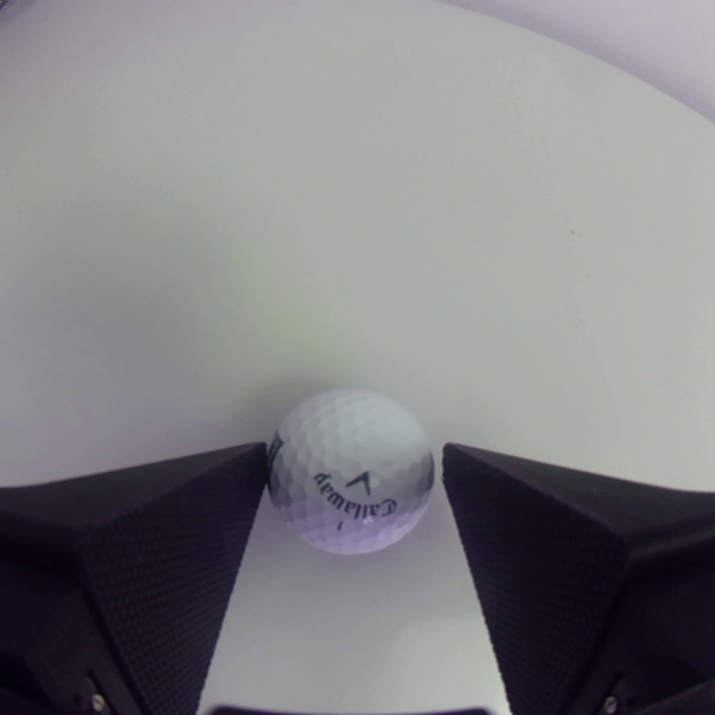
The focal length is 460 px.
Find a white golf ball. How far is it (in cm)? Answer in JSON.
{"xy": [350, 455], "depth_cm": 11.5}
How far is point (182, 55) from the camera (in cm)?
23.5
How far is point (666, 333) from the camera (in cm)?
15.3
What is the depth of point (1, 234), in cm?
17.9
